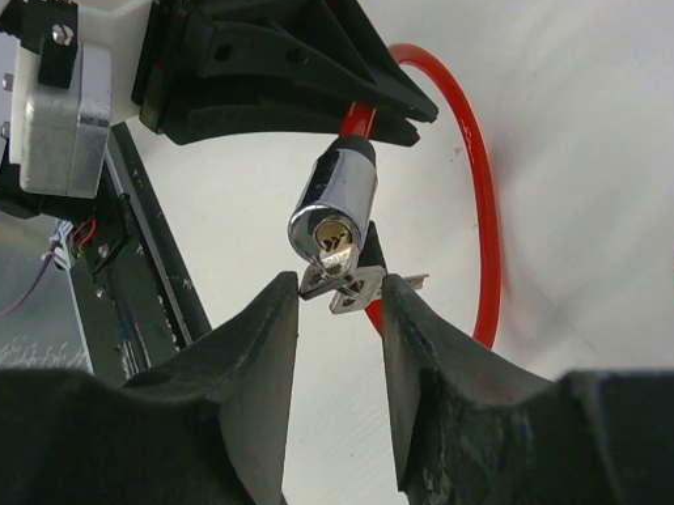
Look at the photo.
Prompt: Which direction and how far sideways to align the fingertips with the key at x=346, y=279? Answer in centimeters.
Response: 0.2 to the right

Prompt: How much farther forward along the gripper's pointing direction is the chrome lock cylinder at x=335, y=196 than the fingertips? Answer in centimeters. Digits only.
Response: 2.8

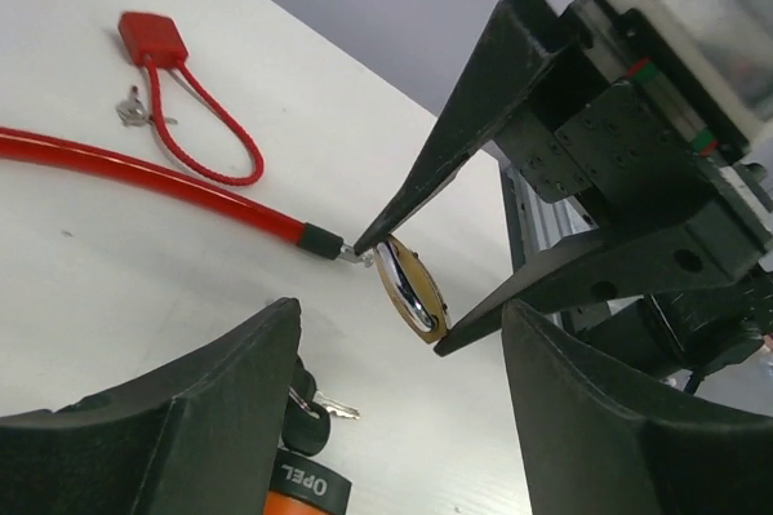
Prompt: Which direction and how far sideways to align the fingertips with the orange padlock at x=305, y=510? Answer in centimeters.
Response: 3.6 to the left

